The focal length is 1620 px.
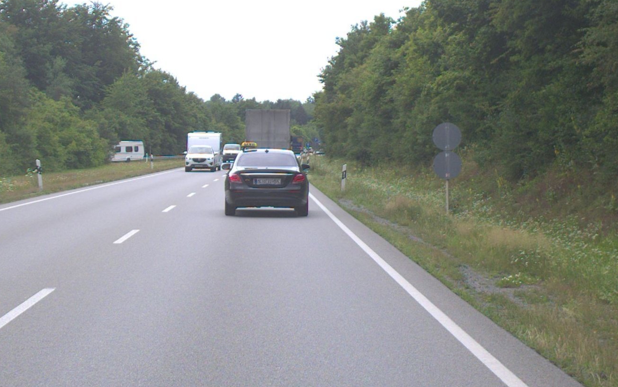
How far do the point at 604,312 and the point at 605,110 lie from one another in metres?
20.3

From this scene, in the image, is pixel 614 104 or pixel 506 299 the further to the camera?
pixel 614 104

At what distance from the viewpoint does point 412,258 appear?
21981mm

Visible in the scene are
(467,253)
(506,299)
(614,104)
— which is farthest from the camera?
(614,104)

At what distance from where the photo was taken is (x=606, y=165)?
37171 mm

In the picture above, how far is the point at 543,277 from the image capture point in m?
19.4

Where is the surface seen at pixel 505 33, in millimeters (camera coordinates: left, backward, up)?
(-5305, -43801, 4292)

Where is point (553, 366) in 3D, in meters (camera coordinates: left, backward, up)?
(-1.69, -11.29, -1.19)

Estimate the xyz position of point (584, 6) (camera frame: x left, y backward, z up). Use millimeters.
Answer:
(-5506, -32462, 3705)

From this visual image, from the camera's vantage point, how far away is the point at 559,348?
12326 millimetres

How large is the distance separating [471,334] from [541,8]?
23854 mm

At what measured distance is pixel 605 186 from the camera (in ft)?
114

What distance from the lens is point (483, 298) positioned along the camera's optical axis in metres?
16.2

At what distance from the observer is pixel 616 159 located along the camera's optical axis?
33429 mm

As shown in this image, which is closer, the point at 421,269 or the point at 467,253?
the point at 421,269

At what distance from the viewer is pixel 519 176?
153 feet

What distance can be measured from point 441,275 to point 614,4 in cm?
1111

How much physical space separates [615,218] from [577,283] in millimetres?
12534

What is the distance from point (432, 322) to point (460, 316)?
0.48 metres

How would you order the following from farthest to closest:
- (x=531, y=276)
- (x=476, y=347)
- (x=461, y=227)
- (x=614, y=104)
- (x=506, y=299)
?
(x=614, y=104) > (x=461, y=227) > (x=531, y=276) > (x=506, y=299) > (x=476, y=347)

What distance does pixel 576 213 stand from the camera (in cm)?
3444

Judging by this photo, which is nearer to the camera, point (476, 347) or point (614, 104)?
point (476, 347)

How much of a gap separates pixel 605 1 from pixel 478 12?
1385 centimetres
